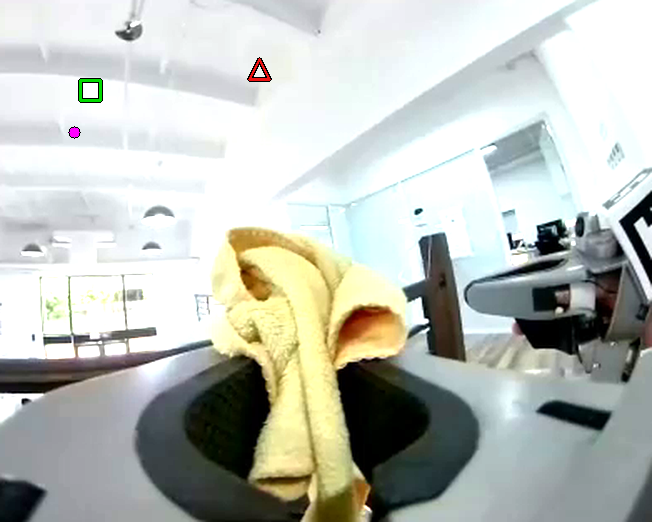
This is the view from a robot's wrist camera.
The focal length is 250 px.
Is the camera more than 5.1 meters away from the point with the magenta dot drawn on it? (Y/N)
N.
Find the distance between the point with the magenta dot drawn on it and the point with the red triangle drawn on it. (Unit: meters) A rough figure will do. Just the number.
3.0
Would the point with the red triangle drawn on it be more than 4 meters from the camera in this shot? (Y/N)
N.
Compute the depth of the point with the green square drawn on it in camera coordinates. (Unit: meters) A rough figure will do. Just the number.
1.8
